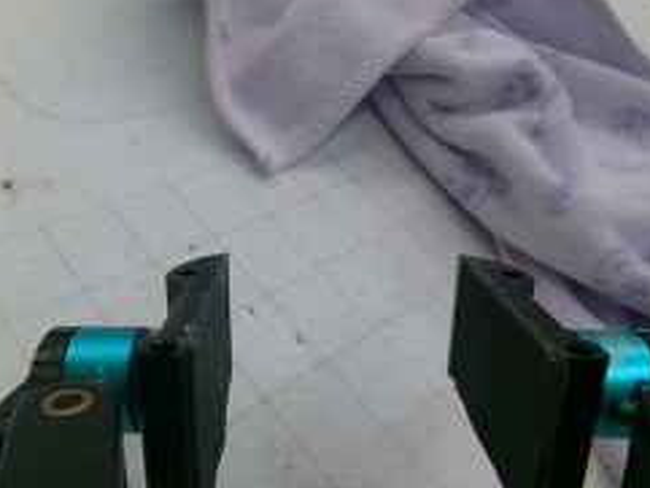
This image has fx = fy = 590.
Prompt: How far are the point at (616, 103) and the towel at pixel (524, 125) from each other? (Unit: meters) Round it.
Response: around 0.08 m

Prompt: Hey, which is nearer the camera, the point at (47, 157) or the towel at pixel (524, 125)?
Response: the point at (47, 157)

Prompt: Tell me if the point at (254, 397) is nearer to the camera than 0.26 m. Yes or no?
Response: yes

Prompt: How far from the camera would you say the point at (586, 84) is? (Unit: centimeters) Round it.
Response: around 26 cm

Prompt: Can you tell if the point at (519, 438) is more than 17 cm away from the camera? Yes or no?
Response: no

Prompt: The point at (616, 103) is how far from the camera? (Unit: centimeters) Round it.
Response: around 26 cm

